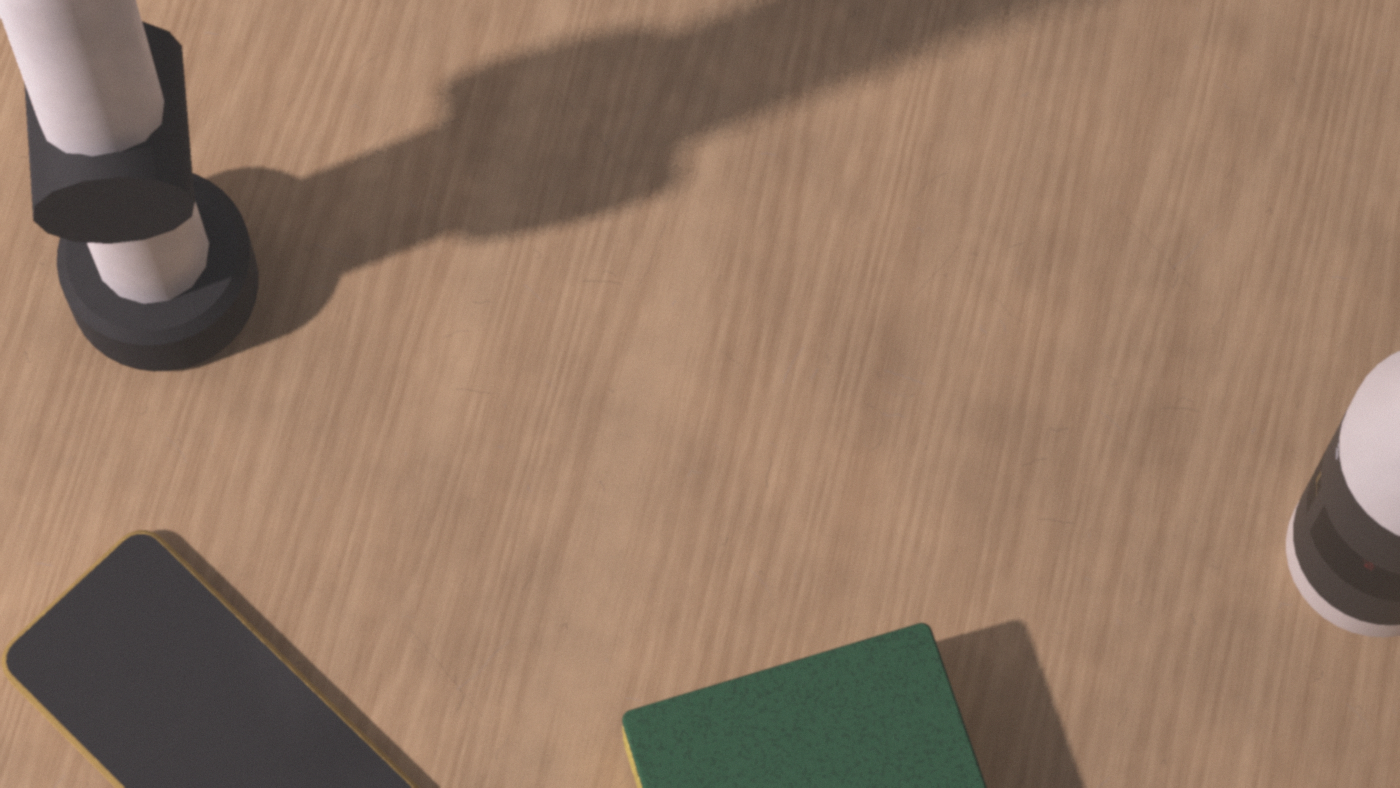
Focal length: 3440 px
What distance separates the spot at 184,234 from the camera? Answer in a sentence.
From where the picture was taken, the spot at 184,234 is about 1.21 metres away.

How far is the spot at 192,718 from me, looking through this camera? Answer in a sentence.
The picture puts the spot at 192,718 at a depth of 1.22 metres.

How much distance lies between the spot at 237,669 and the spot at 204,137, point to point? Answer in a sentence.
A straight line from the spot at 237,669 to the spot at 204,137 would be 0.21 metres long.

